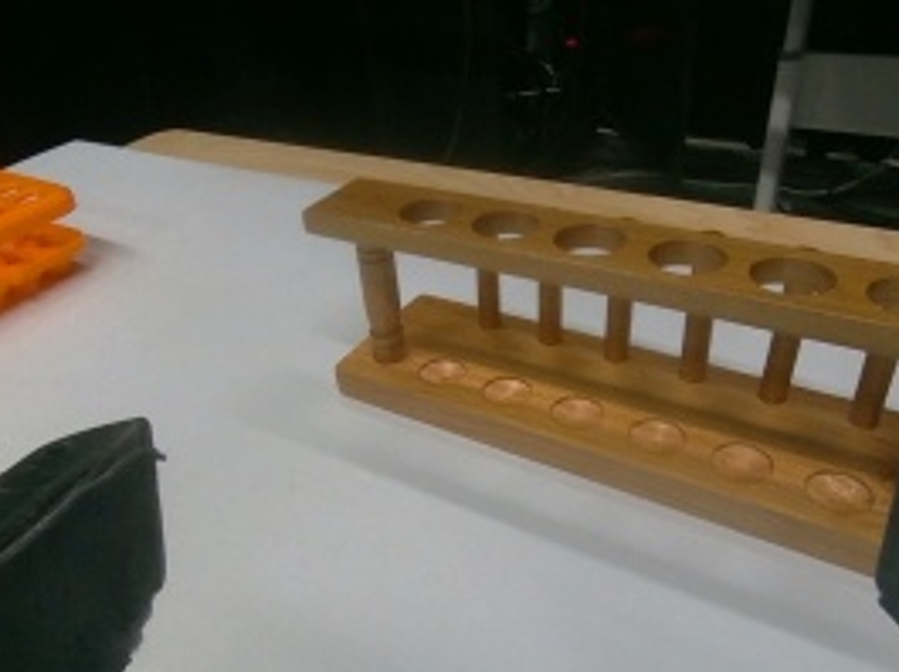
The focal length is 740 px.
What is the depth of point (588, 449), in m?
0.260
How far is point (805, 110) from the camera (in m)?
1.536
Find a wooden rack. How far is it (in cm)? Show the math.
Pixel: (771, 456)
Opposite edges: (687, 512), (731, 237)
Size in pixels = √((731 - 687)² + (512 - 237)²) = 278 px
Physical size ≈ 9.0 cm
Depth = focal length × physical size / size in pixels = 740 × 9.0 / 278 = 24.0 cm
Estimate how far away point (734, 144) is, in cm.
204.1
